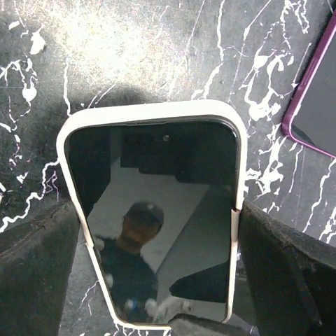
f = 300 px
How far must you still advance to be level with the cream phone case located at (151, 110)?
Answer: 11 mm
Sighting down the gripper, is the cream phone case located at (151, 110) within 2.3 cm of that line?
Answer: no
